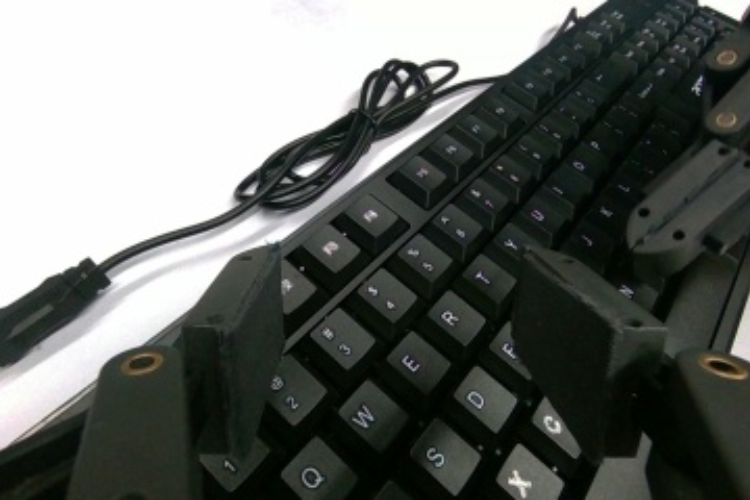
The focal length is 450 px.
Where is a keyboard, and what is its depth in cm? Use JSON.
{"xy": [411, 415], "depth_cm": 11.2}
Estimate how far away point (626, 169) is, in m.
0.18
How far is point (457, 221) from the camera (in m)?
0.15
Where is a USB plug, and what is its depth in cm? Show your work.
Pixel: (17, 326)
Endpoints: (5, 307), (32, 347)
Size in the image = sqrt((32 - 5)**2 + (347 - 307)**2) = 48 px
Actual size ~ 1.3 cm
Depth = focal length * actual size / size in the image = 450 * 1.3 / 48 = 12.2 cm
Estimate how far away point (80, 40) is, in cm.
21.1
